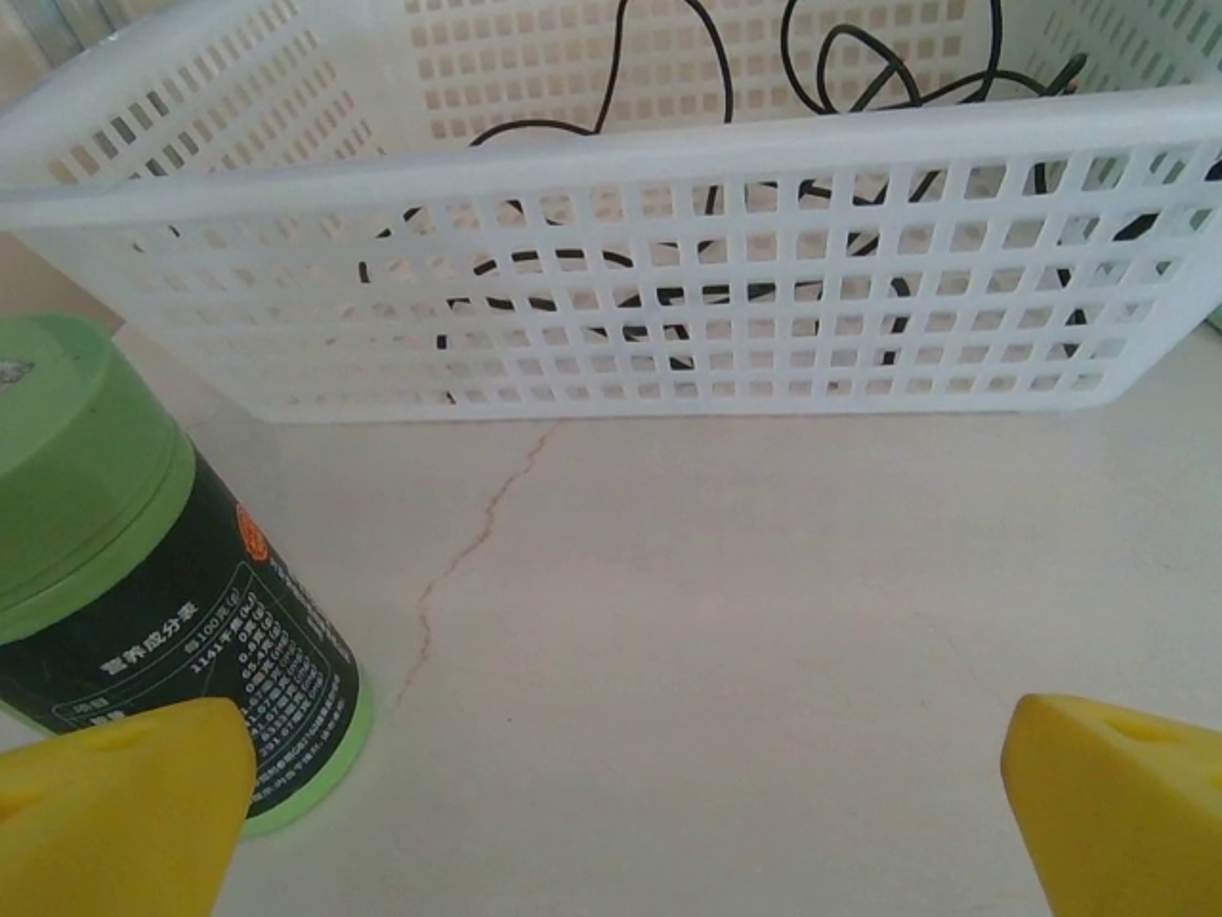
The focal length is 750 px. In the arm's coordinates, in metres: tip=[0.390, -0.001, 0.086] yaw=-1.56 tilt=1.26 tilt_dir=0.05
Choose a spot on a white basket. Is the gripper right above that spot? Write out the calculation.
White basket: pixel (291, 125)
Spot straight below the gripper: (669, 910)
Error right in the picture ≈ -0.137 m
Error up in the picture ≈ 0.272 m
Picture right, in the arm's axes = (cos(yaw), sin(yaw)) = (cos(-1.56), sin(-1.56)) = (0.011, -1.000)
Picture up, in the arm's axes = (-sin(yaw), cos(yaw)) = (1.000, 0.011)
Move = error right × picture right + error up × picture up = -0.137 × (0.011, -1.000) + 0.272 × (1.000, 0.011) = (0.270, 0.140) m
Goal = tip + move = (0.390, -0.001) + (0.270, 0.140) = (0.660, 0.139) m
Length of the move = √(0.270² + 0.140²) = 0.304 m
Lined up (within 0.02 m)? 0.304 ≥ 0.02, so no
